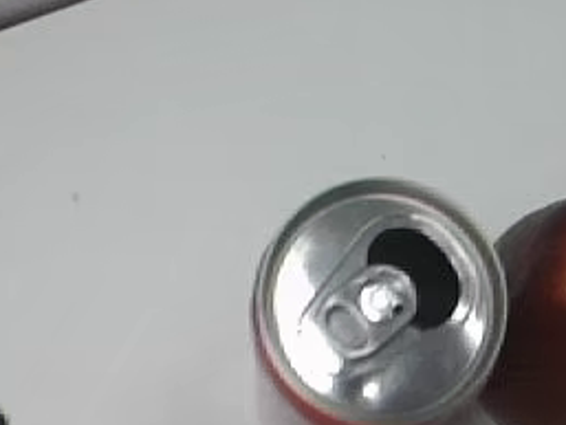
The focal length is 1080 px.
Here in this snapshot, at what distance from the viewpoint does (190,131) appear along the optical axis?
38.8 centimetres

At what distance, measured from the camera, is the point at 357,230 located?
0.747 feet

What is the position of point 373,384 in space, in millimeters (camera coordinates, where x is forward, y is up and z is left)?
(216, -34, -18)

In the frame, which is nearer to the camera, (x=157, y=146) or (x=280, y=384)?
(x=280, y=384)

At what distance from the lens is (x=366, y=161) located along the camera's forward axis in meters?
0.386

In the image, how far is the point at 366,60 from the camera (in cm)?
39.9

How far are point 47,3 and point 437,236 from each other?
0.762 feet

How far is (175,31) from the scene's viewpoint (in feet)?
1.313

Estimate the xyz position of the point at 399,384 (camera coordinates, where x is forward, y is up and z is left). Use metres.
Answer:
(0.216, -0.035, -0.023)

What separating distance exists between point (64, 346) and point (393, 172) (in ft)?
0.422

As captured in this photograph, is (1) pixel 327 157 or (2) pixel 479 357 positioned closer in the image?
(2) pixel 479 357

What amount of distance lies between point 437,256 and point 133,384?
16.4cm

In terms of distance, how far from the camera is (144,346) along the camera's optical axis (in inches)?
14.29

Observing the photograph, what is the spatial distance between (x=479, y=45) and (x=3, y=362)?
0.670 feet

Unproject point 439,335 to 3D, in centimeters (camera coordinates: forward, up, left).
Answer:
(22.0, -2.5, -3.2)

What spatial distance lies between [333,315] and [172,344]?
5.99 inches

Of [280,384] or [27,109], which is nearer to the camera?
[280,384]

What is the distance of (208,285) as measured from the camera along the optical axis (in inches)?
14.58

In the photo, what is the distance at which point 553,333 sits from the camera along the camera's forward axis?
0.945ft

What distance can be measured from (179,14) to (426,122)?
100mm

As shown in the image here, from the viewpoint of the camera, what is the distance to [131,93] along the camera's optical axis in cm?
39.2
